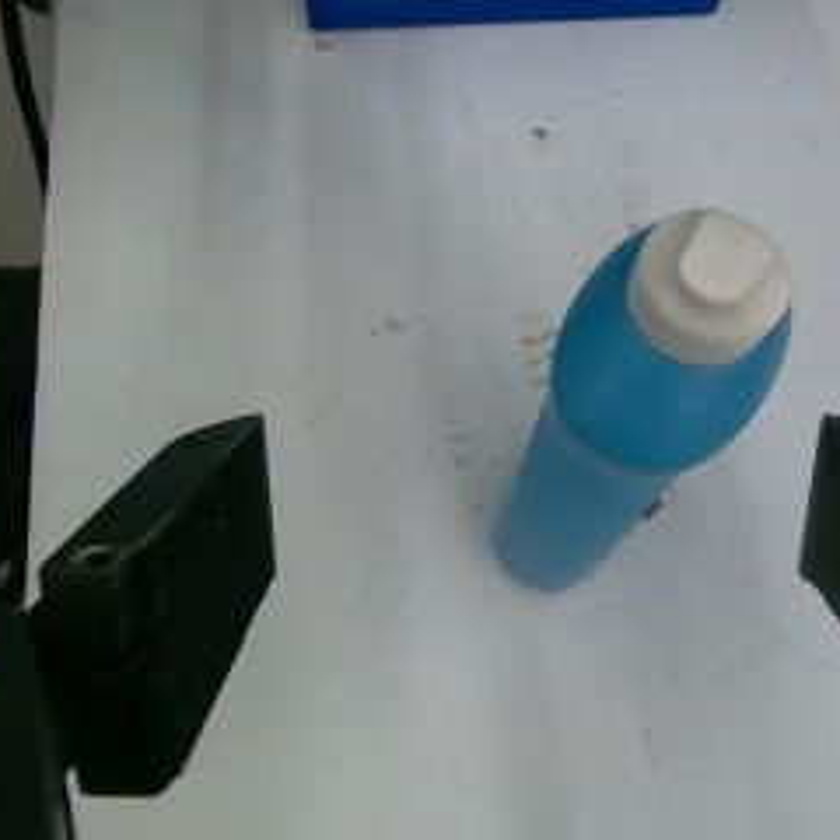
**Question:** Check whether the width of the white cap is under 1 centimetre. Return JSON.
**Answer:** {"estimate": false}

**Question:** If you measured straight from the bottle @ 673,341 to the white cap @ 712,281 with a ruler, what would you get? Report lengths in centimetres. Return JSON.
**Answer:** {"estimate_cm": 1.6}

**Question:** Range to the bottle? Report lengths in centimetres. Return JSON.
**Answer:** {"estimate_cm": 16.1}

